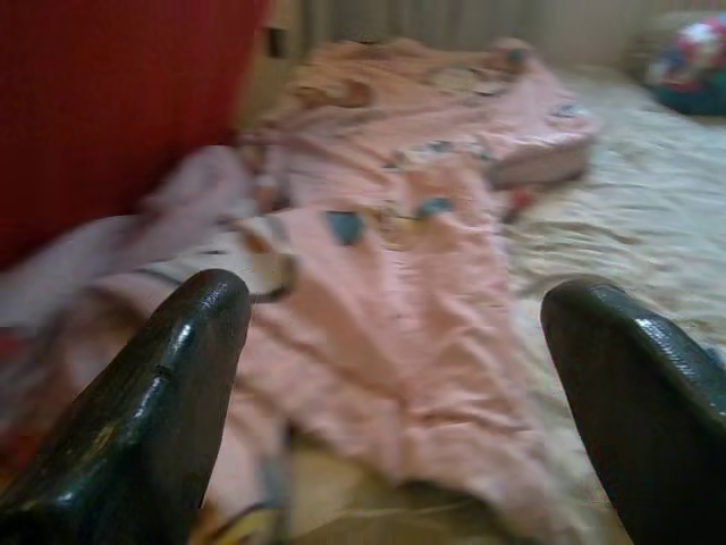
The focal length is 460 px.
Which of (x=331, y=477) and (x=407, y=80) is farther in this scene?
(x=407, y=80)

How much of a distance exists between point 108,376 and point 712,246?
73.9 cm

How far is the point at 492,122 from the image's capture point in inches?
33.04

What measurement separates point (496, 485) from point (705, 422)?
0.24 m

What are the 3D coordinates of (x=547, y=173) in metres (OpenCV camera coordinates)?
(0.273, -0.150, 0.669)

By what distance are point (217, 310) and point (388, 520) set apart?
0.864 feet

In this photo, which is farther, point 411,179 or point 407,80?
point 407,80

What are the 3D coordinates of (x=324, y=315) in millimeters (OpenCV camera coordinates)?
(-31, 32, 356)

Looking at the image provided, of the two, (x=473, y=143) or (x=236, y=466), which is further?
(x=473, y=143)

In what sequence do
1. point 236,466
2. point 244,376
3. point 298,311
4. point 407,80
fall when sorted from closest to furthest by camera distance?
point 236,466 < point 244,376 < point 298,311 < point 407,80

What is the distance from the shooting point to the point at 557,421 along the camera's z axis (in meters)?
0.35

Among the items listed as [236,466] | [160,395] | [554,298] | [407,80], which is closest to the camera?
[160,395]

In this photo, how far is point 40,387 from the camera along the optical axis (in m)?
0.28

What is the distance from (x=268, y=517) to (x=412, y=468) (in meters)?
0.09

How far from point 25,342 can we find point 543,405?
390 millimetres

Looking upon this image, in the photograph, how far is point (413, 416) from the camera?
0.32 m

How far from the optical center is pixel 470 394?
31.8 centimetres

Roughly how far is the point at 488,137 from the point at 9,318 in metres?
0.56

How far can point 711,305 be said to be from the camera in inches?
19.36

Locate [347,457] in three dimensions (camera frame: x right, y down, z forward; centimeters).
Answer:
(-1.1, 12.5, 30.8)

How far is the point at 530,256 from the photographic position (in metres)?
0.54

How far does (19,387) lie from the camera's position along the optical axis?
288mm

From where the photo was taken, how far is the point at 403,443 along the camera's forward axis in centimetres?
30.6
